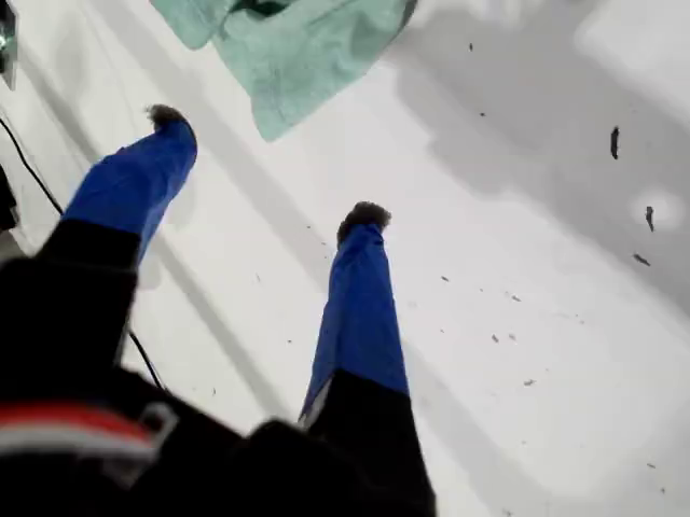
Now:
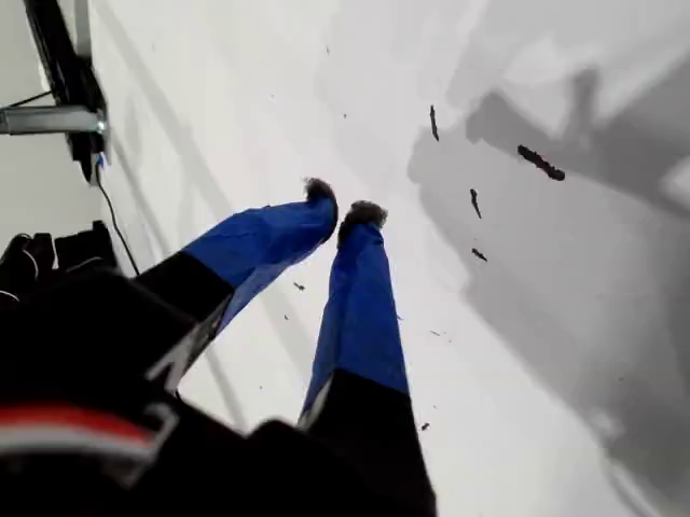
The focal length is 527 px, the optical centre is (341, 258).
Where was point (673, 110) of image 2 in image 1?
out of view
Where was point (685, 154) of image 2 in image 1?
out of view
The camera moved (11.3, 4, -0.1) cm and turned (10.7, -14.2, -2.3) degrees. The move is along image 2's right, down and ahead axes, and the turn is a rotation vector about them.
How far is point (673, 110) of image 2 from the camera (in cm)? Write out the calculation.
In image 1: out of view, so can't triangulate
Depth by eye ≈ 10.3 cm
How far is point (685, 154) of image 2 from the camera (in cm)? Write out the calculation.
In image 1: out of view, so can't triangulate
Depth by eye ≈ 10.3 cm
